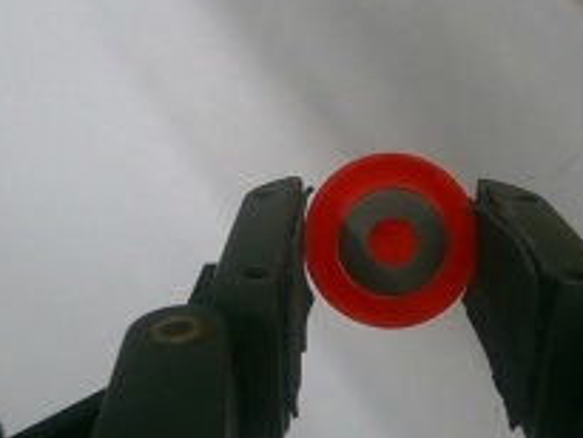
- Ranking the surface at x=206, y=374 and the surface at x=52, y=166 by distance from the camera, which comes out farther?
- The surface at x=52, y=166.
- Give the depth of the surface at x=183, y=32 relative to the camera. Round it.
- 10 inches.
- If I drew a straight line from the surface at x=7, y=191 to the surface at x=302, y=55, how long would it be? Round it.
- 5 inches.
